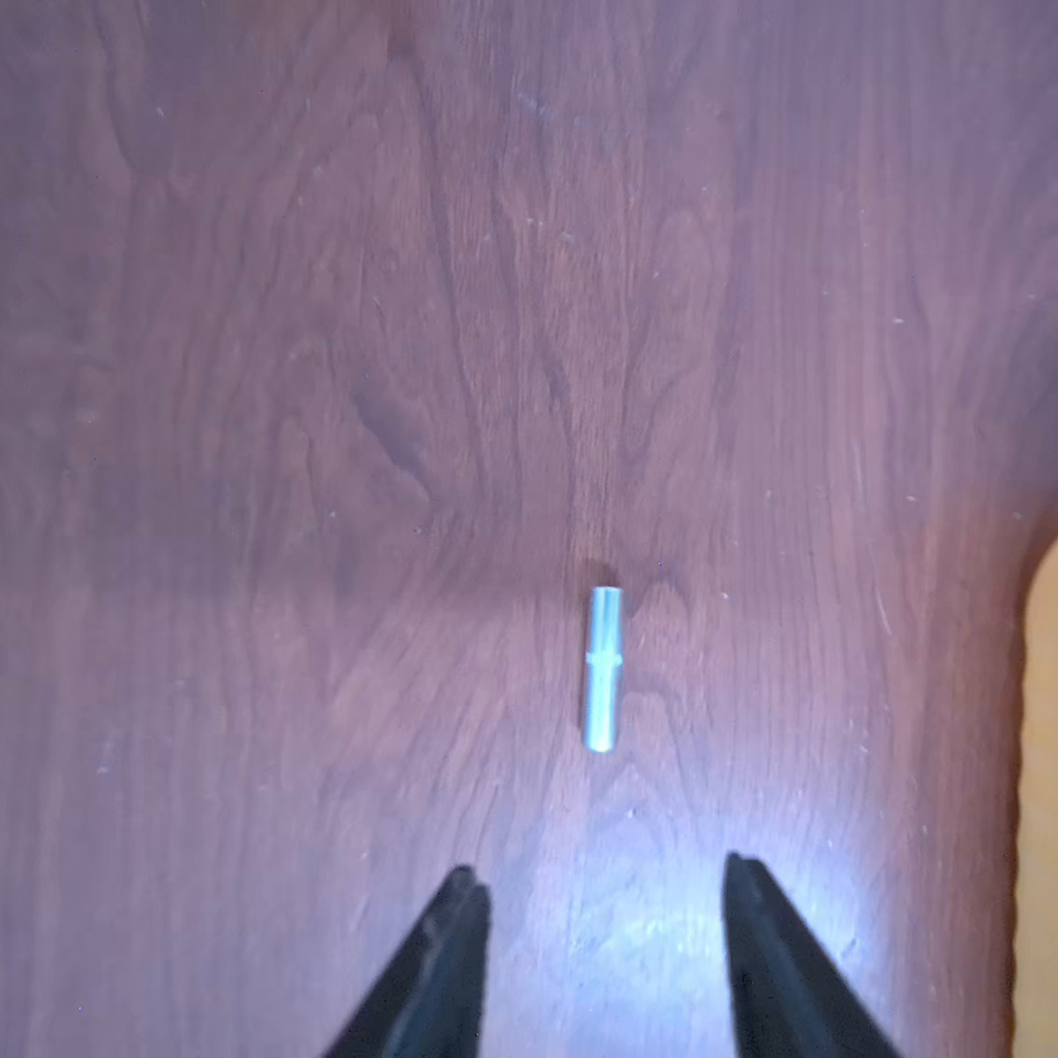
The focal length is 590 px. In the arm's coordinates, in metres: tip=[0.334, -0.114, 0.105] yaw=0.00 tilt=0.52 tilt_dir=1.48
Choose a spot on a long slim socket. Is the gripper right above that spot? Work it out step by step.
Long slim socket: pixel (603, 659)
Going straight down, the gripper lands at: (601, 723)
Offset right in the image ~ 0.000 m
Offset up in the image ~ 0.018 m
Image right, in the arm's axes = (cos(yaw), sin(yaw)) = (cos(0.00), sin(0.00)) = (1.000, 0.000)
Image up, in the arm's axes = (-sin(yaw), cos(yaw)) = (0.000, 1.000)
Move = offset right * image right + offset up * image up = 0.000 * (1.000, 0.000) + 0.018 * (0.000, 1.000) = (0.000, 0.018) m
New position = tip + move = (0.334, -0.114) + (0.000, 0.018) = (0.334, -0.096) m
Distance to move = sqrt(0.000**2 + 0.018**2) = 0.018 m
Lined up (within 0.02 m)? 0.018 < 0.02, so yes
